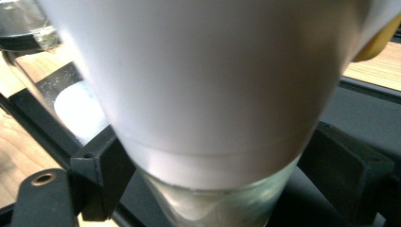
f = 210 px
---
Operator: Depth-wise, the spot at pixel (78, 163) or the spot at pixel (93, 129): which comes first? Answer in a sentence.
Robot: The spot at pixel (78, 163) is nearer the lens.
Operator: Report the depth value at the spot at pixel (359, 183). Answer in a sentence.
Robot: The camera is 0.060 meters from the spot at pixel (359, 183).
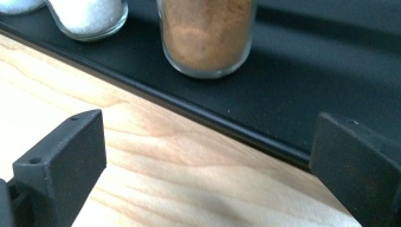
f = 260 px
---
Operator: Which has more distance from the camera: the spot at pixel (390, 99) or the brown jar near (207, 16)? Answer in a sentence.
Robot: The more distant is the spot at pixel (390, 99).
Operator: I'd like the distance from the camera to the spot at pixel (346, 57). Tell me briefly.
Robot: Close to 0.183 meters.
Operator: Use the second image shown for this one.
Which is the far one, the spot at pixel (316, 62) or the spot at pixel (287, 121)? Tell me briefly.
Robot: The spot at pixel (316, 62), by depth.
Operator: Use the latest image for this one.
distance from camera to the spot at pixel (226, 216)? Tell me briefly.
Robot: Depth: 0.128 meters.
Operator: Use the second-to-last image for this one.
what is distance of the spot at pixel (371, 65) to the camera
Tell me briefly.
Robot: 0.190 meters.
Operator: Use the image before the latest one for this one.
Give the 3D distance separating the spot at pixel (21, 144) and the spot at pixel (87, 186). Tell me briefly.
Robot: Best guess: 0.151 meters.
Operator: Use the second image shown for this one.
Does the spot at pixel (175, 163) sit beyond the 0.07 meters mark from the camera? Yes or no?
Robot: Yes.
